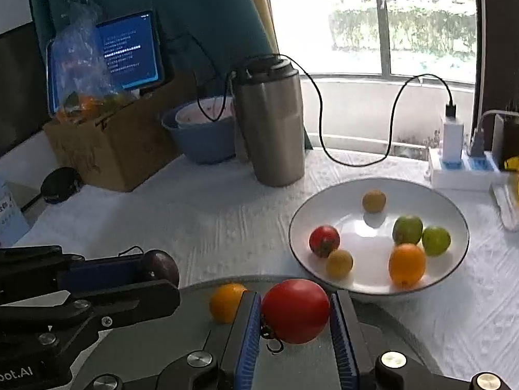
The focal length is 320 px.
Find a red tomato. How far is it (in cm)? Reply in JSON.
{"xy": [297, 306], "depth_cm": 11.6}
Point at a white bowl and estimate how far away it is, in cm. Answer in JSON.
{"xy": [188, 114], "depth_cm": 50.3}
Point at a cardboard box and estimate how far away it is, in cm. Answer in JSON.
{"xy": [116, 149], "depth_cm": 43.1}
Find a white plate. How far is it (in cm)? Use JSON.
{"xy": [366, 235], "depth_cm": 32.8}
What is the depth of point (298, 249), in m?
0.297
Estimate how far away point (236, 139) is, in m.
0.432
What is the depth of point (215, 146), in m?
0.482
